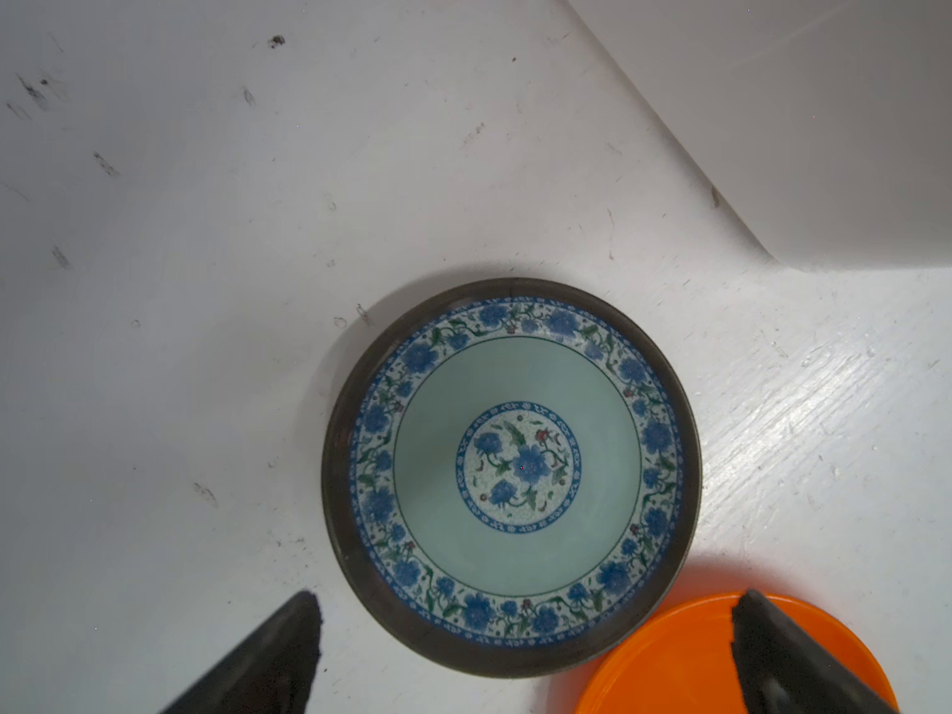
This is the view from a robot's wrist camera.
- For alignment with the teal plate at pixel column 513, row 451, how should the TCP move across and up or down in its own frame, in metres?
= left: 0.003 and down: 0.024
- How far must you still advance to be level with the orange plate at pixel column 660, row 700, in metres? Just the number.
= 0.046
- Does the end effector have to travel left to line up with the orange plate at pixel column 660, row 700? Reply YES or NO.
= NO
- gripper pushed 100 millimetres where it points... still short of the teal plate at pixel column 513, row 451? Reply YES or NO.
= NO
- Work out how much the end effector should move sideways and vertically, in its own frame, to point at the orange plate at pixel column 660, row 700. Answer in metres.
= right: 0.063 and down: 0.124
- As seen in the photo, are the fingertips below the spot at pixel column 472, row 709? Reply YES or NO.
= NO
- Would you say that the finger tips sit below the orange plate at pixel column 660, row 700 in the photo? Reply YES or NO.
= NO
